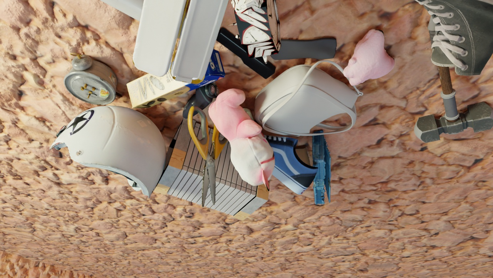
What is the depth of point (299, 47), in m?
0.649
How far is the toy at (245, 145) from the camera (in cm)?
72.9
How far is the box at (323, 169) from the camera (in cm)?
91.3
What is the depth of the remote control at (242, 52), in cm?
67.2
